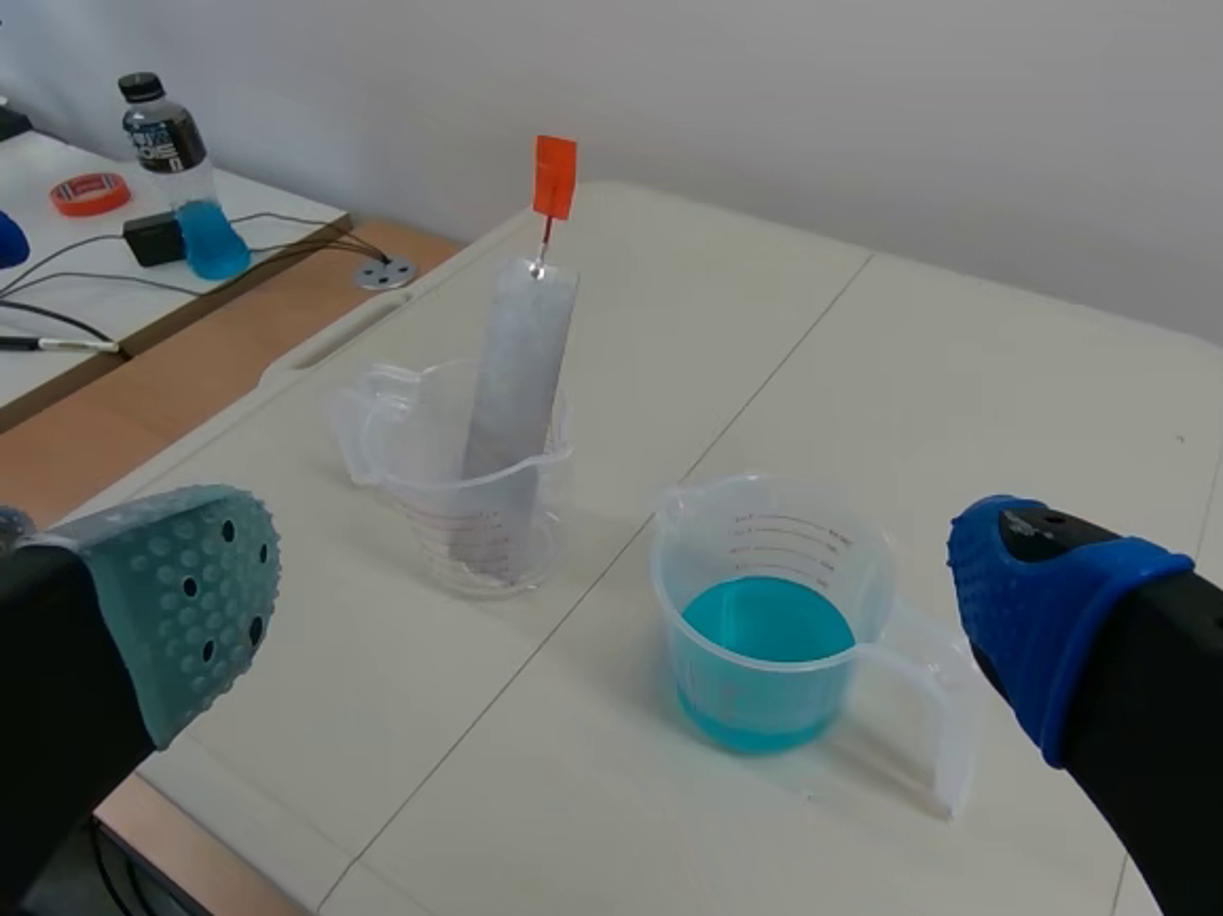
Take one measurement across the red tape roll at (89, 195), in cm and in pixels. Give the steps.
Real size: about 11.2 cm
Opposite edges: (49, 198), (129, 192)
Apparent size = sqrt((129 - 49)^2 + (198 - 192)^2) = 80 px
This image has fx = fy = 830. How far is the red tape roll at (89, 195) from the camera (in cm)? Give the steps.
Distance from the camera = focal length * real size / apparent size = 830 * 11.2 / 80 = 116.2 cm
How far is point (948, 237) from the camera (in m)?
0.756
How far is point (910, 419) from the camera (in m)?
0.512
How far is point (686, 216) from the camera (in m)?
0.683
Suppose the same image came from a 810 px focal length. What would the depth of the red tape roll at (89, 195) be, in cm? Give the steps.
Distance from the camera = focal length * real size / apparent size = 810 * 11.2 / 80 = 113.4 cm
